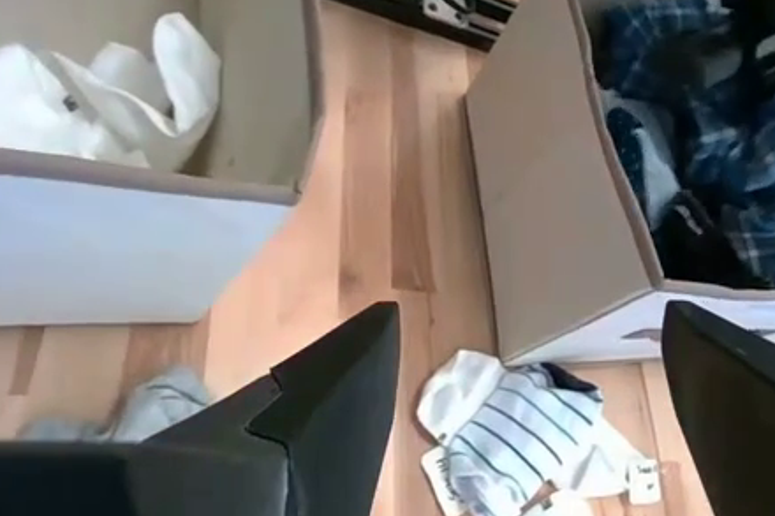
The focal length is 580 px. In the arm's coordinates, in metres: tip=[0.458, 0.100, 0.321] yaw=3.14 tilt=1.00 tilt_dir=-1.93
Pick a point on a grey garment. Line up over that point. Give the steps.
Grey garment: pixel (171, 397)
Going straight down, the gripper lands at: (244, 495)
Gap right in the image ~ -0.054 m
Gap up in the image ~ 0.050 m
Image right, in the arm's axes = (cos(yaw), sin(yaw)) = (cos(3.14), sin(3.14)) = (-1.000, 0.002)
Image up, in the arm's axes = (-sin(yaw), cos(yaw)) = (-0.002, -1.000)
Move = gap right * image right + gap up * image up = -0.054 * (-1.000, 0.002) + 0.050 * (-0.002, -1.000) = (0.054, -0.050) m
Target = tip + move = (0.458, 0.100) + (0.054, -0.050) = (0.512, 0.050) m
Length of the move = sqrt(0.054**2 + (-0.050)**2) = 0.074 m
Lined up already (within 0.02 m)? 0.074 >= 0.02, so no
